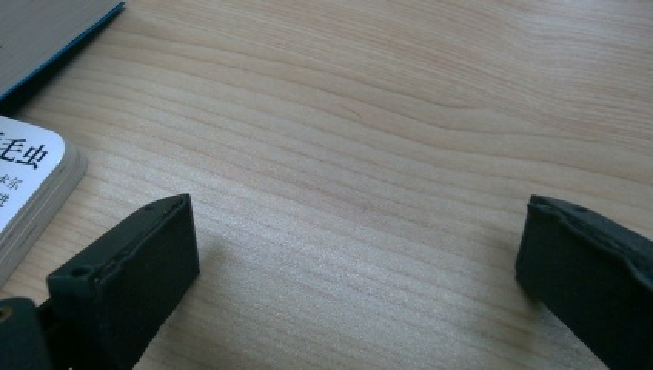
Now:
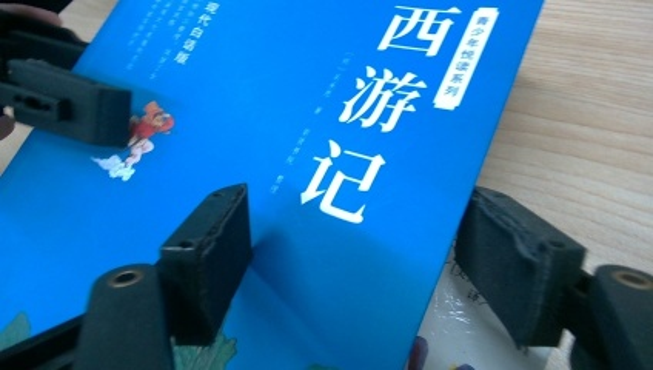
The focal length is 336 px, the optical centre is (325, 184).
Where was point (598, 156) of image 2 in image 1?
[153, 69]
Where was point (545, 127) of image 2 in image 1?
[122, 47]
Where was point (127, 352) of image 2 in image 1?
on the gripper
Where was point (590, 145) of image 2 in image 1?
[151, 61]
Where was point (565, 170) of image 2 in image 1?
[124, 82]
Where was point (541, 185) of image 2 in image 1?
[98, 96]
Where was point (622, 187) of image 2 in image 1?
[162, 93]
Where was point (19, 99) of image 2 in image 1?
out of view
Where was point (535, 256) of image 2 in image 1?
on the gripper
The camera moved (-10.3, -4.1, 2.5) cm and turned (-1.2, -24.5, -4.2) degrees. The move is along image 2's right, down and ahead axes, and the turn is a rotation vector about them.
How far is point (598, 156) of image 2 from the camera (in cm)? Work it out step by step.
In image 1: (153, 69)
Lens distortion: small
Without the rotation = (153, 69) rotated by (1.2, 24.5, 4.2) degrees = (317, 67)
Shift in x = 317 - 598 = -281 px
Pixels from centre = 317 - 325 = -8 px
Depth = (focal length * move right - pixels from centre * move ahead) / shift = (336 * (-10.3) - (-8) * 2.5) / (-281) = (-3460.8 - (-20)) / (-281) = -3440.8 / (-281) = 12.2 cm
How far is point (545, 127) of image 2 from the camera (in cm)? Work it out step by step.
In image 1: (122, 47)
Lens distortion: small
Without the rotation = (122, 47) rotated by (1.2, 24.5, 4.2) degrees = (294, 50)
Shift in x = 294 - 545 = -251 px
Pixels from centre = 294 - 325 = -31 px
Depth = (focal length * move right - pixels from centre * move ahead) / shift = (336 * (-10.3) - (-31) * 2.5) / (-251) = (-3460.8 - (-77.5)) / (-251) = -3383.3 / (-251) = 13.5 cm
